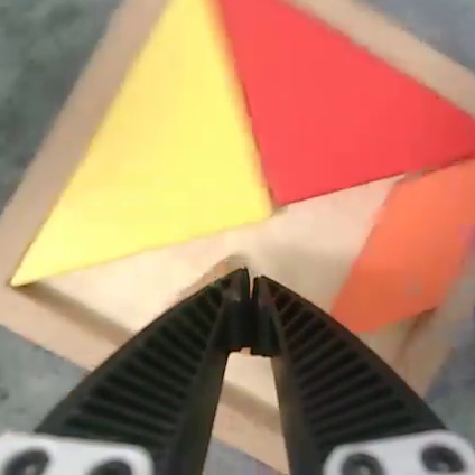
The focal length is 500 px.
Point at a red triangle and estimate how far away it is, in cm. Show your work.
Position in the image: (342, 121)
Edges: (271, 191), (361, 48)
Apparent size = √((361 - 271)² + (191 - 48)²) = 169 px
True size ≈ 4.5 cm
Distance from the camera = focal length · true size / apparent size = 500 · 4.5 / 169 = 13.3 cm
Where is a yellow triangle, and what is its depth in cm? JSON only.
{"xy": [168, 173], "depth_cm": 13.1}
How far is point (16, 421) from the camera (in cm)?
13.9
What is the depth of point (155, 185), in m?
0.130
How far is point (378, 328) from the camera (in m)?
0.145
